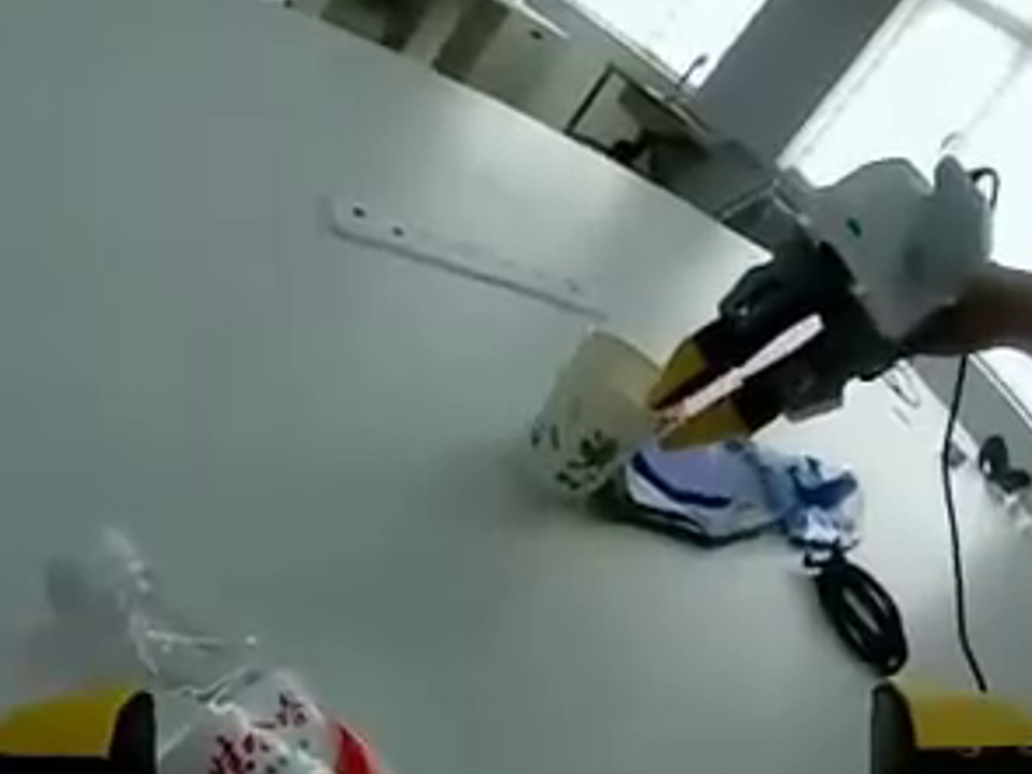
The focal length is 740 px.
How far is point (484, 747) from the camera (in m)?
0.260
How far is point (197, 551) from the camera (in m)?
0.252
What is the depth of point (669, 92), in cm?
343.0
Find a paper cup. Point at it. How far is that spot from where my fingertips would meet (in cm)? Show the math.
Where the fingertips would meet: at (499, 658), depth: about 12.4 cm
Paper cup: at (599, 418), depth: about 38.5 cm
Ahead = object depth - fingertip depth = 38.5 - 12.4 = 26.1 cm
Right of the fingertips: about 4.8 cm
Down from the fingertips: about -2.7 cm
Straight-line distance = sqrt(ahead^2 + right^2 + down^2) = sqrt(26.1^2 + 4.8^2 + (-2.7)^2) = 26.7 cm
